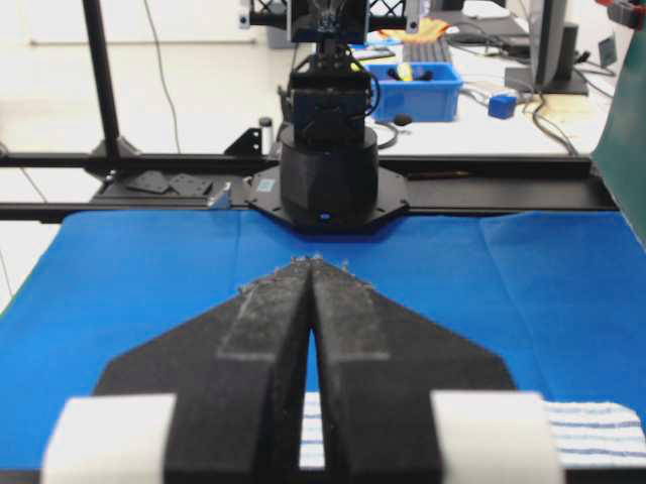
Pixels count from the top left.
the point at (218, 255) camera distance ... 72 cm
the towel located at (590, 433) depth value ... 51 cm
